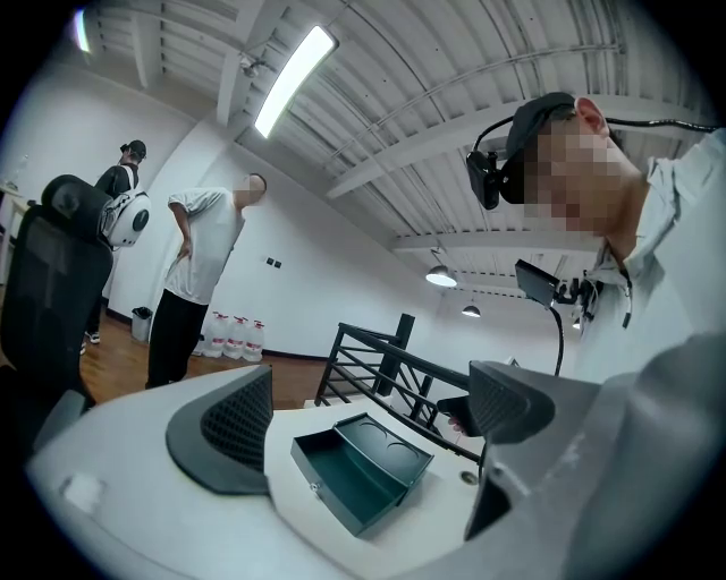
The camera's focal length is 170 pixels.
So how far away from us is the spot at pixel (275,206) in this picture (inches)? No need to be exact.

approximately 86in

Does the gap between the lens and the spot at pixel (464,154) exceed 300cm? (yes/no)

no

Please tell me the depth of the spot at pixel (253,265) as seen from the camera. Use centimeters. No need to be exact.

approximately 209cm

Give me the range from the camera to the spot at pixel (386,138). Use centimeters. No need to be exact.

approximately 158cm

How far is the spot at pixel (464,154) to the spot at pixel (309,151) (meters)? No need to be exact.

approximately 2.06m

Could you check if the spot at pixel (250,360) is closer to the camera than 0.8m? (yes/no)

no

